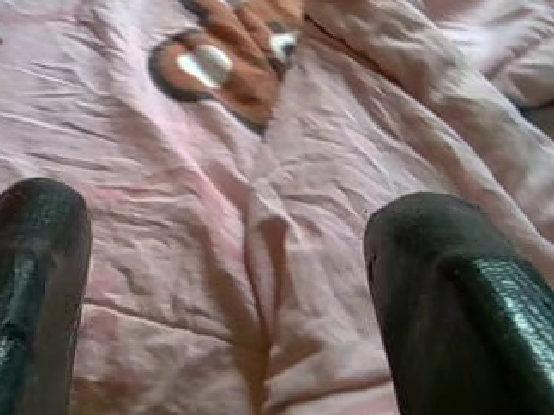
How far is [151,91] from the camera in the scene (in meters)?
0.470

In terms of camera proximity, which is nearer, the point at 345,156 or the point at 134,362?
the point at 134,362

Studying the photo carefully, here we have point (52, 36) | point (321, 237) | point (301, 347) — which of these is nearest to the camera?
point (301, 347)

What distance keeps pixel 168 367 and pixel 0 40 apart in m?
0.294

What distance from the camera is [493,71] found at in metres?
0.441

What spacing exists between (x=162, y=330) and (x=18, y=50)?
0.258 metres

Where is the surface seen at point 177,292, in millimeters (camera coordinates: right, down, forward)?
(-54, 45, 366)

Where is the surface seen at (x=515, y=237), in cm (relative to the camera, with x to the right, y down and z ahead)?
(11.5, 1.4, 35.6)

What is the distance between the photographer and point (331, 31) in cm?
46.2

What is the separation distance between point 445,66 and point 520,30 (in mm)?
84

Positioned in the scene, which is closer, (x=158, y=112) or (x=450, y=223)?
(x=450, y=223)

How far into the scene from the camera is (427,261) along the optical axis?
8.3 centimetres

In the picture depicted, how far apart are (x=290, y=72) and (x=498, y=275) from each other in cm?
40.9

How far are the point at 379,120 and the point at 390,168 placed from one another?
0.122ft

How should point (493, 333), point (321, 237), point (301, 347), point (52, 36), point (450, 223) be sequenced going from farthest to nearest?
point (52, 36)
point (321, 237)
point (301, 347)
point (450, 223)
point (493, 333)

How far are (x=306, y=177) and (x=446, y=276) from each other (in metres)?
0.319

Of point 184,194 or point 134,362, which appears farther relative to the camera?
point 184,194

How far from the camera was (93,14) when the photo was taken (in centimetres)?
51.9

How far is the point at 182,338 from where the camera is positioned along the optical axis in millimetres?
352

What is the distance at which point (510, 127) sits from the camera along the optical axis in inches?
15.56

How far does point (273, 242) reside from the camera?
1.188ft

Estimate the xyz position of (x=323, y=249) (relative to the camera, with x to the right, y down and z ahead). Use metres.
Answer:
(0.022, 0.021, 0.352)

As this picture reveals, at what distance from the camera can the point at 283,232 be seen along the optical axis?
36.3 cm
